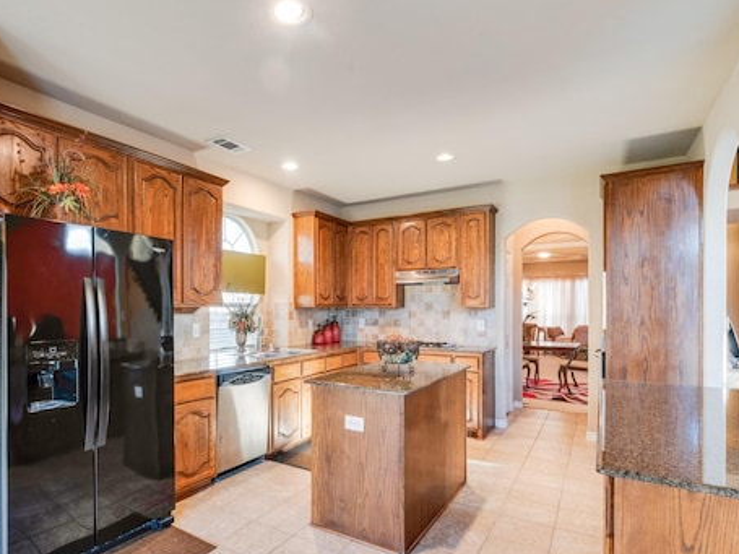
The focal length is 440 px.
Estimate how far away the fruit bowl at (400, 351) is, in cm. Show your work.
Edge pixels: (376, 351), (419, 350)
Real size ≈ 29.0 cm
Size in the image = √((419 - 376)² + (351 - 350)²) = 43 px
Depth = focal length × real size / size in the image = 440 × 29.0 / 43 = 296.7 cm
